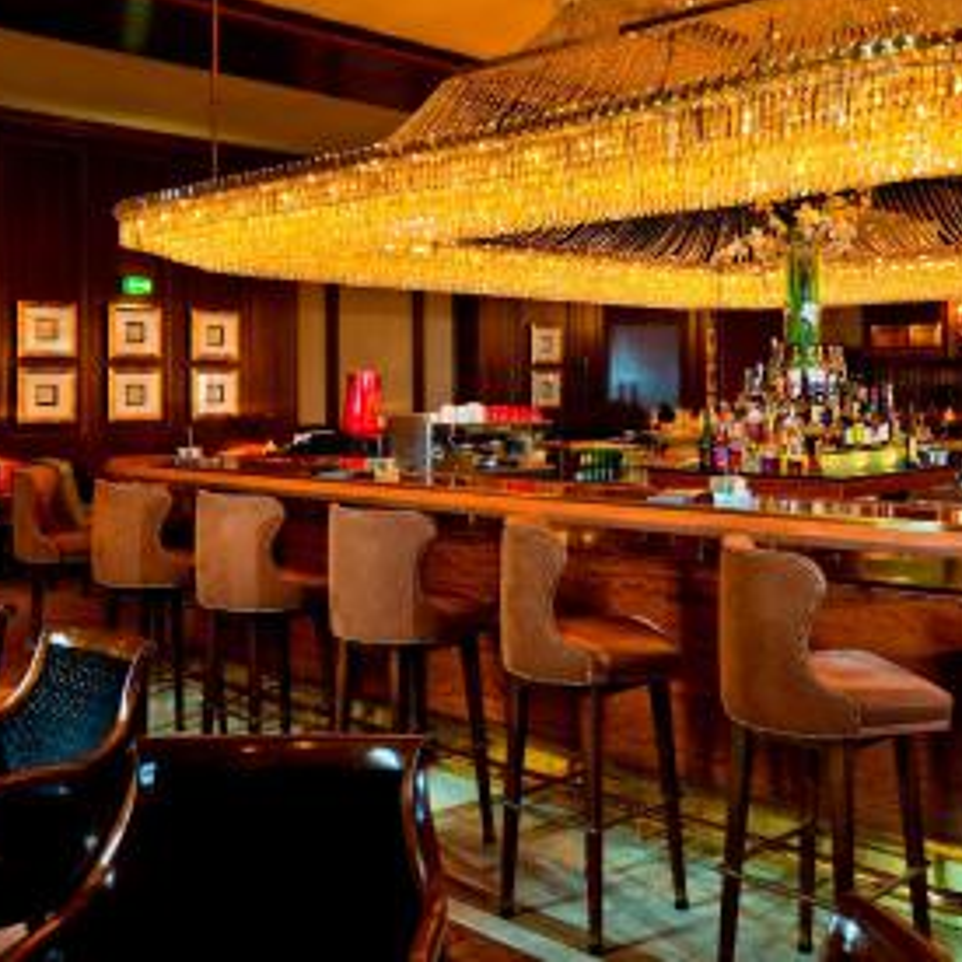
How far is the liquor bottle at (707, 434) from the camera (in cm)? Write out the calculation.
Edges: (707, 404), (707, 473)
Physical size ~ 31.3 cm
Apparent size = 473 - 404 = 69 px
Focal length ~ 1250 px
Distance from the camera = focal length * physical size / apparent size = 1250 * 31.3 / 69 = 567.0 cm
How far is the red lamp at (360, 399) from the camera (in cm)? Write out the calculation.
Edges: (363, 367), (363, 439)
Physical size ~ 40.1 cm
Apparent size = 439 - 367 = 72 px
Distance from the camera = focal length * physical size / apparent size = 1250 * 40.1 / 72 = 696.2 cm
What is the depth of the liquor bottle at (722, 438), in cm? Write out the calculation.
Edges: (721, 404), (722, 473)
Physical size ~ 30.7 cm
Apparent size = sqrt((722 - 721)**2 + (473 - 404)**2) = 69 px
Distance from the camera = focal length * physical size / apparent size = 1250 * 30.7 / 69 = 556.2 cm
